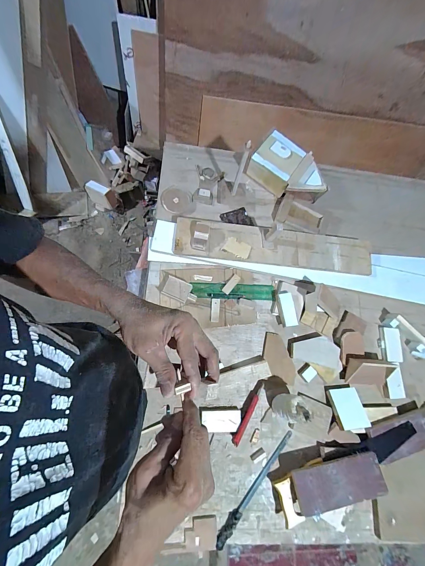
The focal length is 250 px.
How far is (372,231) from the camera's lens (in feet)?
2.824

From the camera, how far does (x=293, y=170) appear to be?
784 mm

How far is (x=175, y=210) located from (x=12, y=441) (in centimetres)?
69.2

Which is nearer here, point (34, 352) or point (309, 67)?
point (34, 352)

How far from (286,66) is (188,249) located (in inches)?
36.13

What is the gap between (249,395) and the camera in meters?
0.651

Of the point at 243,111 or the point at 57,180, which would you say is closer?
the point at 243,111

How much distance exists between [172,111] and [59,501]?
4.430ft

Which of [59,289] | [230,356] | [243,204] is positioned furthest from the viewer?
[243,204]

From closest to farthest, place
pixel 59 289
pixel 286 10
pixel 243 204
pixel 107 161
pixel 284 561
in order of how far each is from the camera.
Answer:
pixel 59 289, pixel 243 204, pixel 286 10, pixel 284 561, pixel 107 161

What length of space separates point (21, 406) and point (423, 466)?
0.916m

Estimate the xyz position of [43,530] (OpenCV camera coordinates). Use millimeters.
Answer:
(-139, 203, 183)

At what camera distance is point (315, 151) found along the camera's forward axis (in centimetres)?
135.5

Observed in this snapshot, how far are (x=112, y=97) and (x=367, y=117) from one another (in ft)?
4.159

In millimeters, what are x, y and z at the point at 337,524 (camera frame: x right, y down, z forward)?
(310, 603, 576)

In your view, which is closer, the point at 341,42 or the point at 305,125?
the point at 341,42

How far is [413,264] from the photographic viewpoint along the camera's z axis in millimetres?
824

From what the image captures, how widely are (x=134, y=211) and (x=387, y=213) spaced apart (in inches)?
49.62

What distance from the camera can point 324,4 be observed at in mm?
927

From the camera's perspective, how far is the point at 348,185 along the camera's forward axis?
896 mm

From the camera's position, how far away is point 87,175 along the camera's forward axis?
56.97 inches

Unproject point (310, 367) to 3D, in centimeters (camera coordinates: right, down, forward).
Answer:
(27.5, 24.2, 68.2)

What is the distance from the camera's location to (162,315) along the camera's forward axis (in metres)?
0.278
